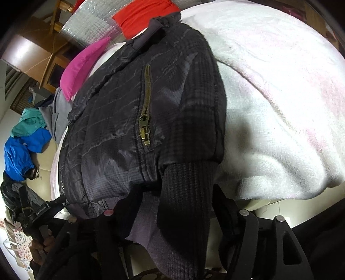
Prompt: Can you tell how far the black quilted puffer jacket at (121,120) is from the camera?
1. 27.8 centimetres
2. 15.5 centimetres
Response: 2.

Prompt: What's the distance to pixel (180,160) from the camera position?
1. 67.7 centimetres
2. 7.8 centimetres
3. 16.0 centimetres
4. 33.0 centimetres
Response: 2.

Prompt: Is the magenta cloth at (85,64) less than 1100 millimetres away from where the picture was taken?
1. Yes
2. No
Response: 1.

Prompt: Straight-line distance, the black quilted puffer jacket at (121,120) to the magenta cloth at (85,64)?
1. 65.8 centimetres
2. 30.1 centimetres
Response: 1.

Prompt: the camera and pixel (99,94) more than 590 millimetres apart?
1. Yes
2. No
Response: 2.

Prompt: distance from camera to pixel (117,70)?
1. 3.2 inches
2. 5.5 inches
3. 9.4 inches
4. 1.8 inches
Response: 3.

